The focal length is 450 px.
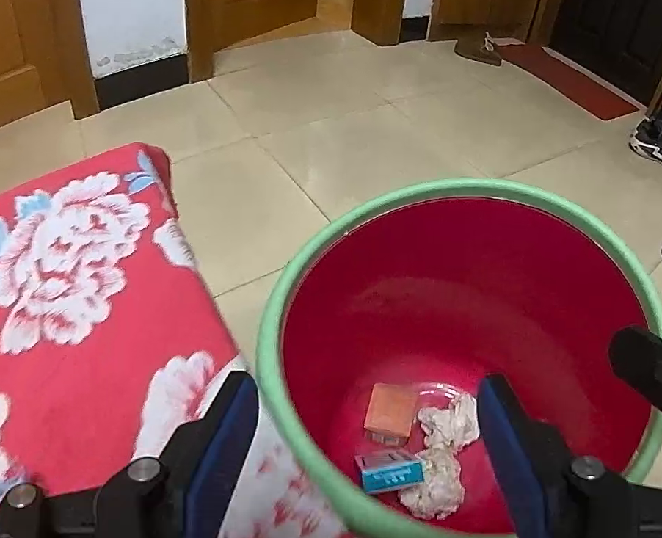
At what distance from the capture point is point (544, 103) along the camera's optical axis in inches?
64.43

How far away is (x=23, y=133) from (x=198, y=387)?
1.623 meters

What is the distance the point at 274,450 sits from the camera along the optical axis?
0.552ft

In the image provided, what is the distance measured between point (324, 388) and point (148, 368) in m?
0.223

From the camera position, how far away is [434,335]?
41.5 cm

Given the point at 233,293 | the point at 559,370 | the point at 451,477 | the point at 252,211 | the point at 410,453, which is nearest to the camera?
the point at 559,370

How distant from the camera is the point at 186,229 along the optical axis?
3.383ft

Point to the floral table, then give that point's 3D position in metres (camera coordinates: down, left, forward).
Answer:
(70, 308), at (0.021, 0.136, 0.207)

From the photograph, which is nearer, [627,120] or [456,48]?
[627,120]

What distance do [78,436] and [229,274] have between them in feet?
2.614

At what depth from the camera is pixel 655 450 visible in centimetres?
17.9

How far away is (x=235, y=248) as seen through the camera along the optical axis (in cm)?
99.8

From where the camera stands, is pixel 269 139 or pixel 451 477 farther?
pixel 269 139

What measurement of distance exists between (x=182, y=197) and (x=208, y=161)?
0.524 ft

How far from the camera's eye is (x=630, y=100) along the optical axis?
182.9cm

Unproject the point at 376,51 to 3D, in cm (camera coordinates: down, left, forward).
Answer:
(-95.4, -18.7, 181.4)

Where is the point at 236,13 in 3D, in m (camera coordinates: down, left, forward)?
(-1.102, 0.432, 1.711)

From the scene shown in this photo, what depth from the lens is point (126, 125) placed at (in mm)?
1322
